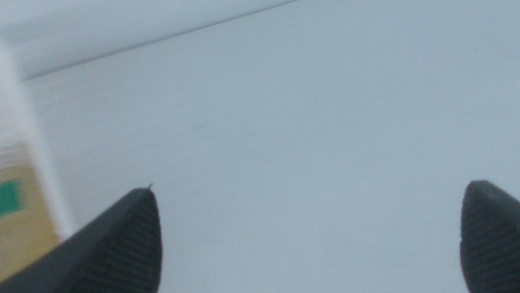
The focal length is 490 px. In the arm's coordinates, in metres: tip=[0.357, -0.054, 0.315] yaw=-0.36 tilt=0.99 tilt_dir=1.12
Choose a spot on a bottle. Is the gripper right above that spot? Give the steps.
Bottle: at (20, 238)
Where the gripper would land: below the image
Offset right in the image ≈ -0.173 m
Offset up in the image ≈ 0.088 m
Image right, in the arm's axes = (cos(yaw), sin(yaw)) = (cos(-0.36), sin(-0.36)) = (0.936, -0.352)
Image up, in the arm's axes = (-sin(yaw), cos(yaw)) = (0.352, 0.936)
Move = offset right × image right + offset up × image up = -0.173 × (0.936, -0.352) + 0.088 × (0.352, 0.936) = (-0.131, 0.143) m
New position = tip + move = (0.357, -0.054) + (-0.131, 0.143) = (0.226, 0.089) m
Distance to move = √((-0.131)² + 0.143²) = 0.194 m
Lined up (within 0.02 m)? 0.194 ≥ 0.02, so no
